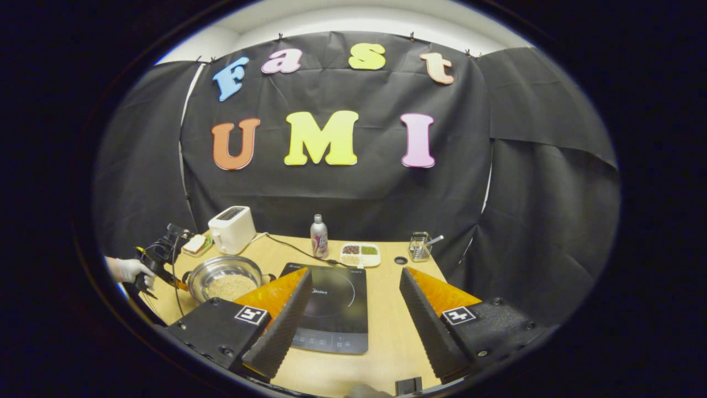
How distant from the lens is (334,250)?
2.430ft

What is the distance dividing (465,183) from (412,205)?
0.304m

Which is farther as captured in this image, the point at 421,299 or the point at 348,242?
the point at 348,242

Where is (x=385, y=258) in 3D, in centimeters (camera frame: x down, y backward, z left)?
(24.9, -67.2, -12.4)

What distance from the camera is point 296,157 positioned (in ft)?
2.546

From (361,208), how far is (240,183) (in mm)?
650

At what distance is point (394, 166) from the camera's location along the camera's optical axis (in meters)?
0.780

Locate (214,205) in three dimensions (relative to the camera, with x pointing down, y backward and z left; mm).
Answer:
(17, -828, 843)

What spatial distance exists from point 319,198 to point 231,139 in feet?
2.056

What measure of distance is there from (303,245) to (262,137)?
0.621 m

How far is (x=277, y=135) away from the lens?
74.2cm

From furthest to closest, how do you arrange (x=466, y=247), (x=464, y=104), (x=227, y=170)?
(x=466, y=247)
(x=227, y=170)
(x=464, y=104)

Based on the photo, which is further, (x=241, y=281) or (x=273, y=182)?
(x=273, y=182)

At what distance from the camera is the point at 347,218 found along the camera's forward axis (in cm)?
85.8

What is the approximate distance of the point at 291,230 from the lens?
2.884ft

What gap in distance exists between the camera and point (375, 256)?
2.214ft

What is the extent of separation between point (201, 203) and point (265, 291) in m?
1.145

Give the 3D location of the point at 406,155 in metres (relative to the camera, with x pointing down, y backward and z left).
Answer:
(-0.243, -0.756, -0.235)

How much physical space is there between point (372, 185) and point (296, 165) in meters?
0.366

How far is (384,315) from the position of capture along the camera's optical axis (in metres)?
0.393

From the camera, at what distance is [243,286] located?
432 mm

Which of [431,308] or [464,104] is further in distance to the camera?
[464,104]

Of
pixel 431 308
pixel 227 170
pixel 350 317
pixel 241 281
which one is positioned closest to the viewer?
pixel 431 308
